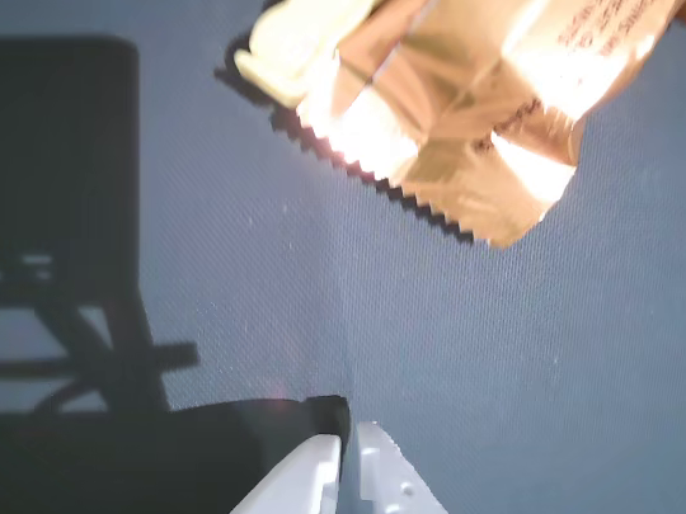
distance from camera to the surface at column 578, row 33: 9.6 cm
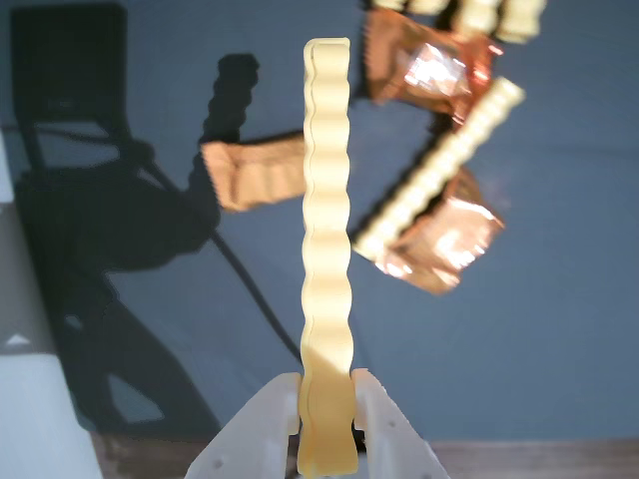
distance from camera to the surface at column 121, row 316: 24.0 cm
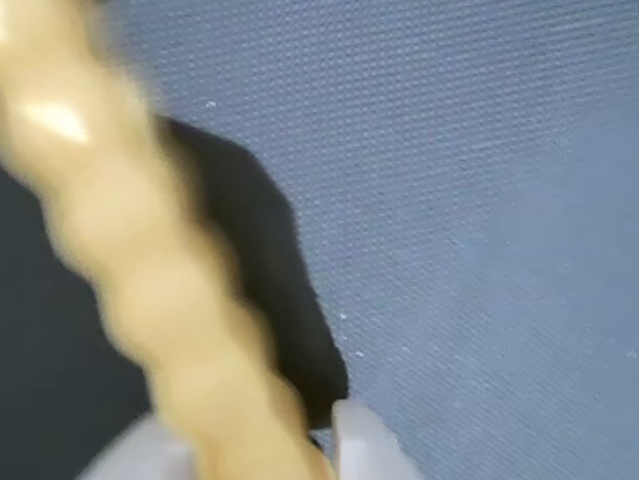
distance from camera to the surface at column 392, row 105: 13.2 cm
